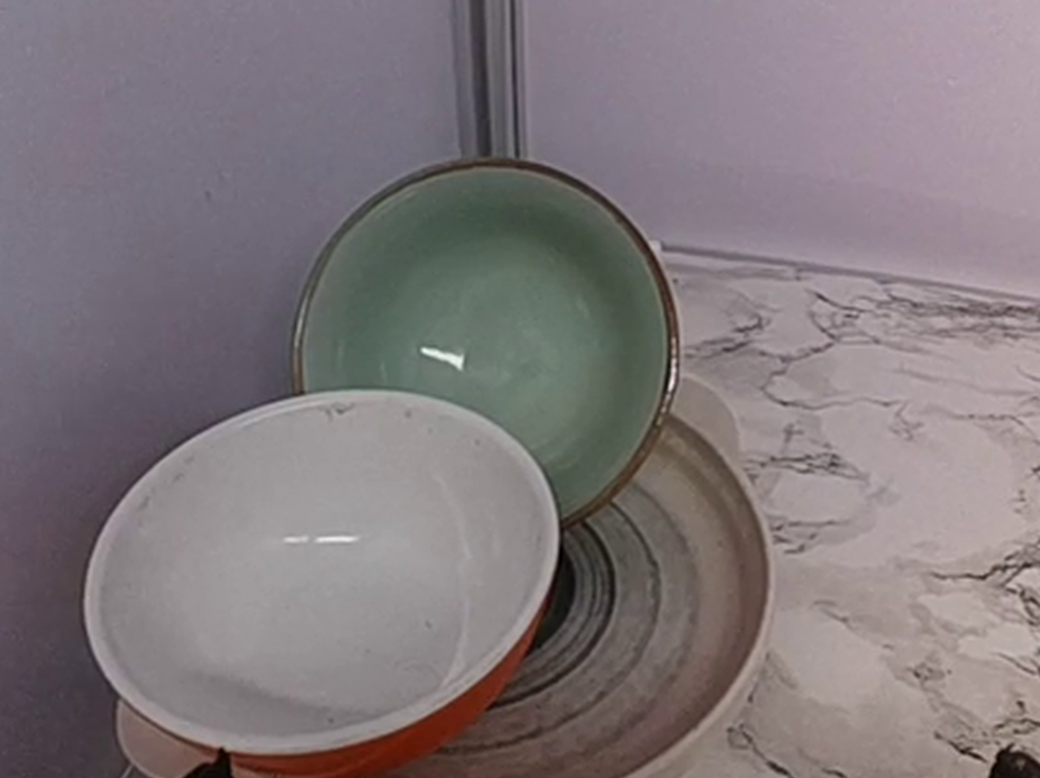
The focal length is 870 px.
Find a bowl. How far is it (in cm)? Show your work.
Position in the image: (490, 287)
Edges: (337, 234), (669, 400)
Size in pixels = sqrt((669 - 337)^2 + (400 - 234)^2) = 371 px
True size: about 11.7 cm
Distance from the camera = focal length * true size / size in pixels = 870 * 11.7 / 371 = 27.4 cm
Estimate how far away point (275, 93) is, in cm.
30.1
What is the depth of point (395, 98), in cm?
39.9
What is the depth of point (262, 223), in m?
0.307
